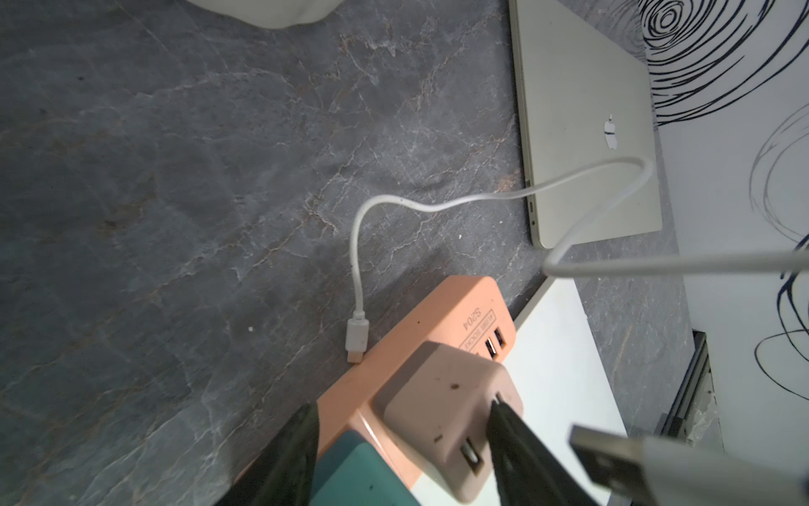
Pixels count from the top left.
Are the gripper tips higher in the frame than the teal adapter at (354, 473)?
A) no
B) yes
B) yes
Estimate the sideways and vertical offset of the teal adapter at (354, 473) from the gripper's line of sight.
0.016 metres left; 0.017 metres down
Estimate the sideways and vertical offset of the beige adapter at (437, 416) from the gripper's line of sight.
0.012 metres right; 0.002 metres down
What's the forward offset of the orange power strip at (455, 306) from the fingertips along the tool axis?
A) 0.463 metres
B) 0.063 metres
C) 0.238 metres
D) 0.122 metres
B) 0.063 metres
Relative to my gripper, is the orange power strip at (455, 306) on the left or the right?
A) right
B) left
A) right
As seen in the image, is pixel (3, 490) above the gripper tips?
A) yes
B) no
B) no
